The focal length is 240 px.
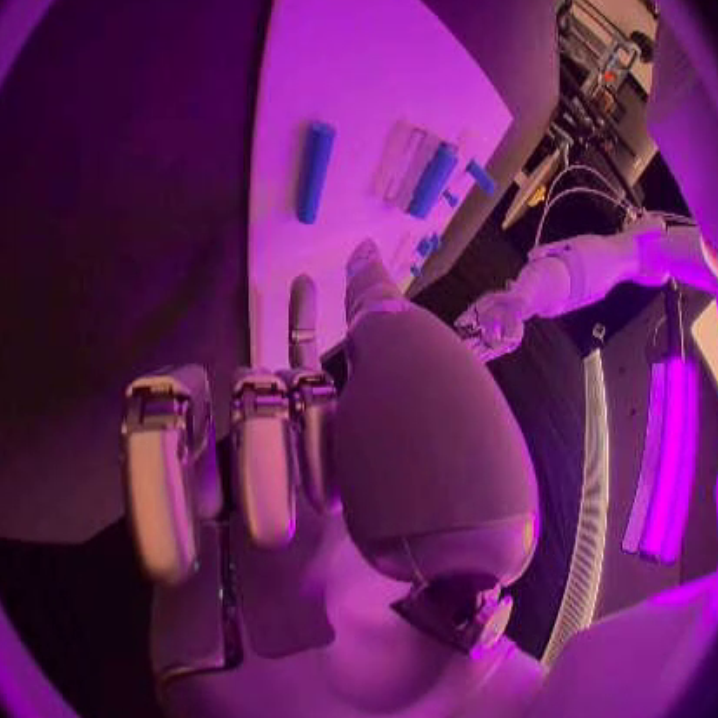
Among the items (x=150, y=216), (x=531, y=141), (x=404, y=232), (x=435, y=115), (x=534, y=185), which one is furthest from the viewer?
(x=534, y=185)

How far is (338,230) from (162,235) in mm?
136

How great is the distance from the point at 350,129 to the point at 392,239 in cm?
16.2

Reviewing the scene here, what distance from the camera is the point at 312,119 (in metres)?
0.095

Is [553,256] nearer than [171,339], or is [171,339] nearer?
[171,339]

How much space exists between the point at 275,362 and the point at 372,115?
241mm

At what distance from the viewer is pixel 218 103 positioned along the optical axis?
6.2 cm

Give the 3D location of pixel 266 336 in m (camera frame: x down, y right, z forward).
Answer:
(-0.018, -0.093, 0.225)

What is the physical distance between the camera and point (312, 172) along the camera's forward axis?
0.107 metres

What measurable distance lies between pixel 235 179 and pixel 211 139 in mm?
24

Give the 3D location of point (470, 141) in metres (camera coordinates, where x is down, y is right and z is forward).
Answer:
(-0.207, 0.137, 0.215)

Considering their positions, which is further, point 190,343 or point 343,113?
point 190,343

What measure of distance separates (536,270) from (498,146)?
18.6 centimetres

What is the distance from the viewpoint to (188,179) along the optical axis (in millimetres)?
76

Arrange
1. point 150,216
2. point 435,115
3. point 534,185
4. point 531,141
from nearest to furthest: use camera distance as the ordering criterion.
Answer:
point 150,216 → point 435,115 → point 531,141 → point 534,185

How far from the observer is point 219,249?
0.119 meters

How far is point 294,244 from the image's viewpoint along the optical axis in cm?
16.0

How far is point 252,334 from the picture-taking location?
7.95 inches

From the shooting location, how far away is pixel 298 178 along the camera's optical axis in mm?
119

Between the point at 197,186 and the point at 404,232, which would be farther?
the point at 404,232

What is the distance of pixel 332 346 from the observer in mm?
421

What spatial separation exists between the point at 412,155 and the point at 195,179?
0.511ft

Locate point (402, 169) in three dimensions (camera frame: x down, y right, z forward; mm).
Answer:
(-121, 36, 162)
